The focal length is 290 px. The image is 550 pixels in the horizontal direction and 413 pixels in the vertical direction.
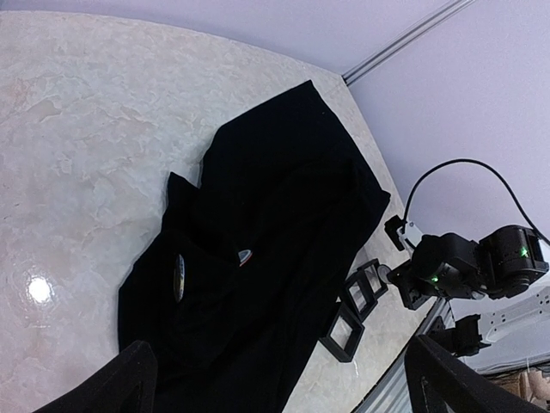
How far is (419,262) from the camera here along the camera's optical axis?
1.122ft

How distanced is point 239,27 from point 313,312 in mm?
539

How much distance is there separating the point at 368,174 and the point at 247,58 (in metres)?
0.37

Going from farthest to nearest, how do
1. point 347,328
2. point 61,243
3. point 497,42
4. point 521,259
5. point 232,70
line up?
point 497,42
point 232,70
point 347,328
point 521,259
point 61,243

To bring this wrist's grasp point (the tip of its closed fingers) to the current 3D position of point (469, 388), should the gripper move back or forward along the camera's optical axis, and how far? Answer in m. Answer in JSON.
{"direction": "back", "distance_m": 0.035}

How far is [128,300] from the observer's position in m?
0.25

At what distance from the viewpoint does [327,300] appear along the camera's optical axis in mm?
423

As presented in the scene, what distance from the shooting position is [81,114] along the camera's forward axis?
0.29m

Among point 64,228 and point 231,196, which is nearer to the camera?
point 64,228

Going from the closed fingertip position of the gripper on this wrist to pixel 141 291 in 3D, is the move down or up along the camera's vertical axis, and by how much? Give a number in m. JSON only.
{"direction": "down", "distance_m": 0.030}

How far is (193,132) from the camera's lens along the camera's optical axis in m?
0.39

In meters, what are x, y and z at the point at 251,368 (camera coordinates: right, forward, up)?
(-0.025, 0.296, -0.179)

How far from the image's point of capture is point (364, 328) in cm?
44.2

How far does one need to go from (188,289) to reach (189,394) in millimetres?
107

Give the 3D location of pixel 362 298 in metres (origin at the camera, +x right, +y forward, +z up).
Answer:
(0.152, 0.489, -0.163)

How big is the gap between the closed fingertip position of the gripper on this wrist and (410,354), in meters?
0.05

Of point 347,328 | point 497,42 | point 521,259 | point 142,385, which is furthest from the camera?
point 497,42

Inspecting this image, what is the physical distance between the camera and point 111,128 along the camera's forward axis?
314 mm

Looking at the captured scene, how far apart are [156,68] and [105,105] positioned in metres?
0.11

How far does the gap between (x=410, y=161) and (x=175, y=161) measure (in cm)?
68.2

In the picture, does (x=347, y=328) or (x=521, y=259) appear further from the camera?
(x=347, y=328)

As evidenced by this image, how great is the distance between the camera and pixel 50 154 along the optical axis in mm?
254

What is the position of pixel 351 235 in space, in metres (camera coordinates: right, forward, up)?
(0.136, 0.523, -0.055)

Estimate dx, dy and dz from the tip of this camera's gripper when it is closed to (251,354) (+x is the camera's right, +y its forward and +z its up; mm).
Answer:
(-25, 211, -111)

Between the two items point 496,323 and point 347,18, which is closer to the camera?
point 496,323

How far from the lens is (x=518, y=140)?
57.3 centimetres

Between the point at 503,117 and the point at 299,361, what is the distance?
2.415 ft
